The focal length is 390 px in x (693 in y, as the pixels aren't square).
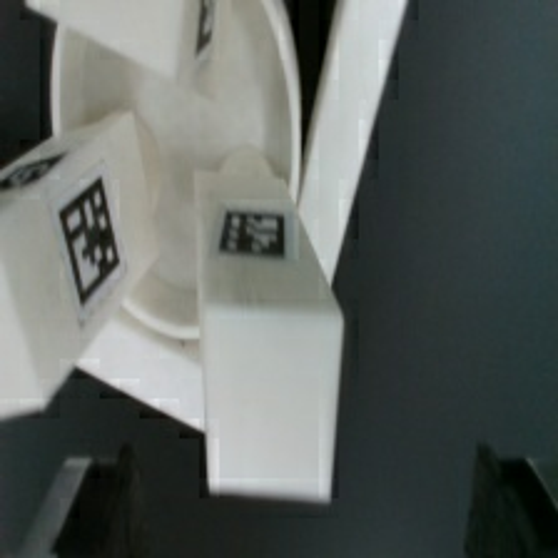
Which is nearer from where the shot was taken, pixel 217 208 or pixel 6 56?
pixel 217 208

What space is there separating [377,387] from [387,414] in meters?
0.01

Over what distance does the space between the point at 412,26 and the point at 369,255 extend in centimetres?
6.4

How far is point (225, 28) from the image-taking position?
17.1 cm

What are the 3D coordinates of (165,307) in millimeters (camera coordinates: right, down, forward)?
(-58, 9, 193)

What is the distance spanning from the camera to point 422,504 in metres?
0.24

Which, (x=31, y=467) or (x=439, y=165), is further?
(x=31, y=467)

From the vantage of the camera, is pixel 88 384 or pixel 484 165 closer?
pixel 484 165

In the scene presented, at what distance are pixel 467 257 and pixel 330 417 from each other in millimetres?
127

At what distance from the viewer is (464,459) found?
23.3cm

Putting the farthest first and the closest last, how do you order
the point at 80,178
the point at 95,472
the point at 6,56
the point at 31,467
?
1. the point at 31,467
2. the point at 6,56
3. the point at 80,178
4. the point at 95,472

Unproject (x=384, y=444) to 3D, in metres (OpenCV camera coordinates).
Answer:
(0.060, 0.056, 0.232)

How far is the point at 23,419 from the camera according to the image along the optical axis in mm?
237

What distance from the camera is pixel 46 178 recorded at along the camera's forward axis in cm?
12.7

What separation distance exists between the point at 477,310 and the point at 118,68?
190 mm

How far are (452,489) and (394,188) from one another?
0.12m

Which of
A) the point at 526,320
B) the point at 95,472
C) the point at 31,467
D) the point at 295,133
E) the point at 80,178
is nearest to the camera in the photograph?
the point at 95,472

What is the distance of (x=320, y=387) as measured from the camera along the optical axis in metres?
0.11

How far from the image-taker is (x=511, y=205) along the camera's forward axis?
19.5 centimetres

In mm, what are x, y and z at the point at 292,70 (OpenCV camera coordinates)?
(4, -45, 154)

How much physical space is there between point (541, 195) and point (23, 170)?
225 millimetres

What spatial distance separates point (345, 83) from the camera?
0.15 metres

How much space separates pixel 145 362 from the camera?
19.0 cm
